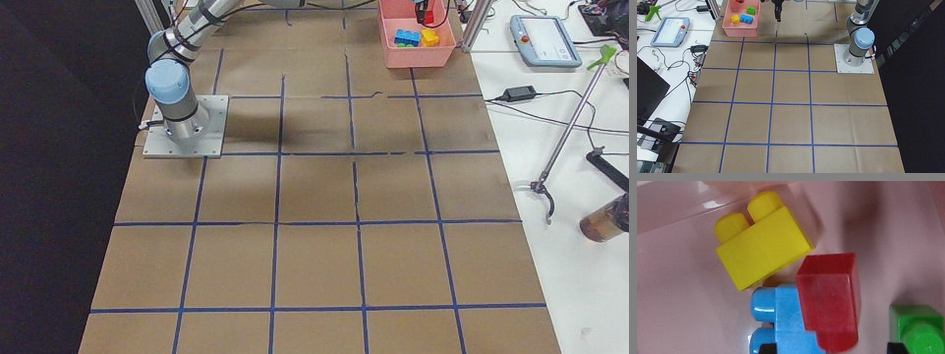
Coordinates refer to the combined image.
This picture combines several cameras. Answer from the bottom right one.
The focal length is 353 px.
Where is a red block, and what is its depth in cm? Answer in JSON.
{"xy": [826, 299], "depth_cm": 18.5}
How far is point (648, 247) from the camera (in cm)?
30.9
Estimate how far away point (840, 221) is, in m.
0.289
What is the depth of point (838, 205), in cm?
29.0
